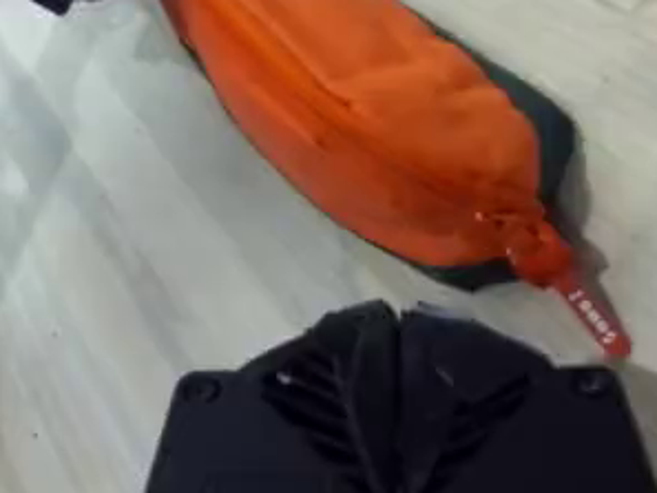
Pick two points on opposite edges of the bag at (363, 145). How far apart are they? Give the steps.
Actual size ≈ 7.6 cm
Edge pixels: (322, 209), (437, 30)
Size in pixels = √((437 − 322)² + (209 − 30)²) = 213 px
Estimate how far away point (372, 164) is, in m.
0.247
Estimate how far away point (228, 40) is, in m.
0.275
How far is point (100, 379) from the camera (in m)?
0.432
